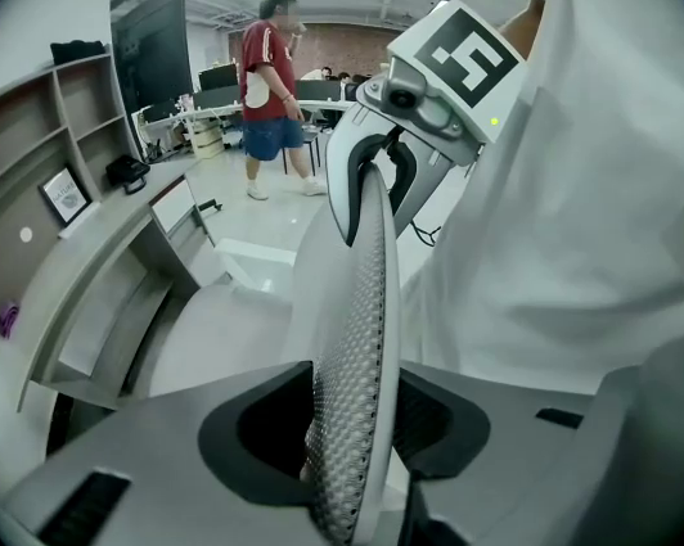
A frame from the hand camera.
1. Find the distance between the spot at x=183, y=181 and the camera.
About 0.614 m.
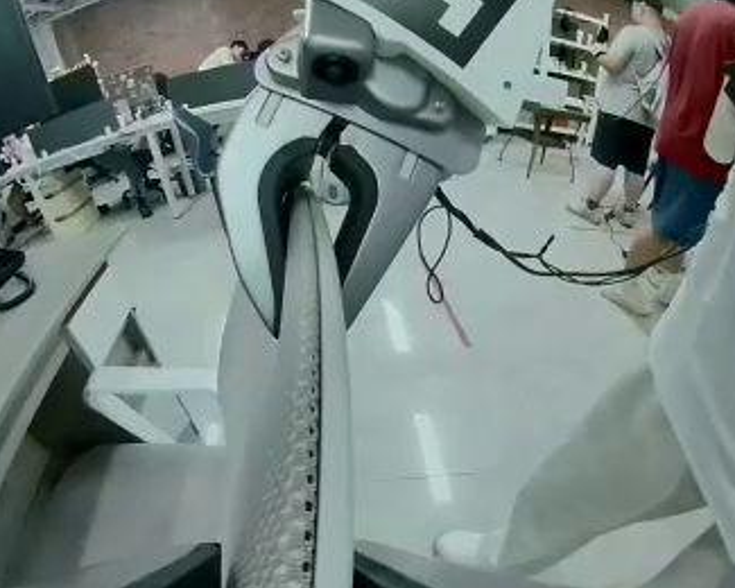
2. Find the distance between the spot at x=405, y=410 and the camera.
About 1.114 m.
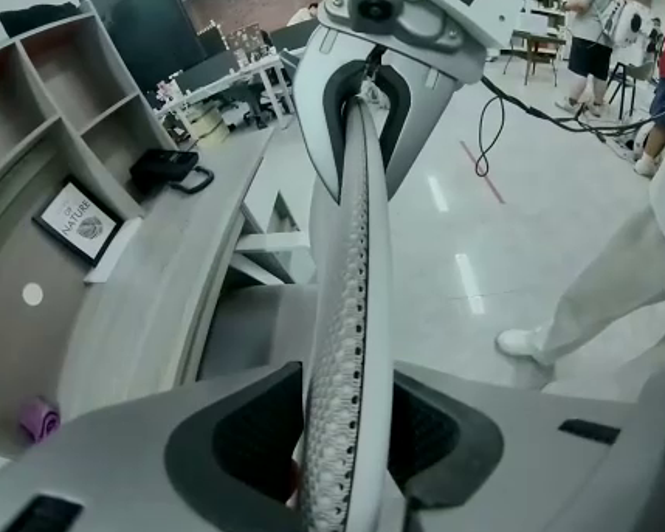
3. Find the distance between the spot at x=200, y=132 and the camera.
About 2.681 m.
